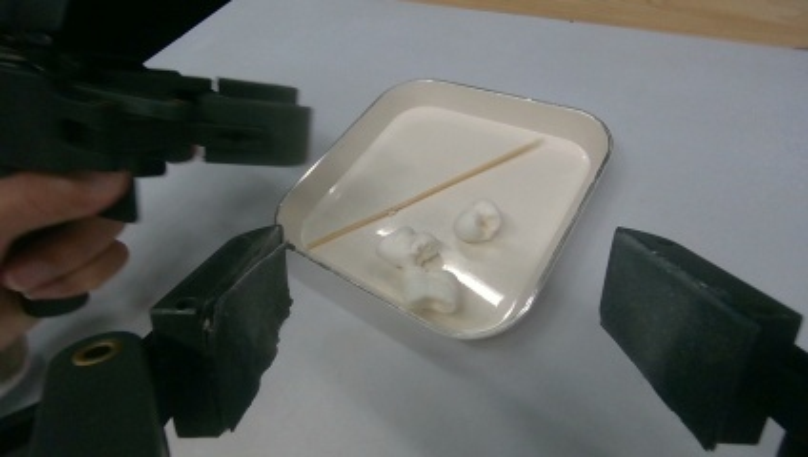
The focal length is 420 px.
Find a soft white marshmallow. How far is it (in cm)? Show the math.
Position in the image: (479, 223)
Edges: (462, 239), (495, 206)
Size in pixels = sqrt((495 - 462)^2 + (239 - 206)^2) = 47 px
True size: about 2.3 cm
Distance from the camera = focal length * true size / size in pixels = 420 * 2.3 / 47 = 20.6 cm
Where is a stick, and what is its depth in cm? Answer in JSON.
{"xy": [534, 143], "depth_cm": 24.7}
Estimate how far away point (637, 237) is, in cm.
8.3
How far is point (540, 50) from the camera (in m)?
0.30
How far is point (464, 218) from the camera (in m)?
0.21
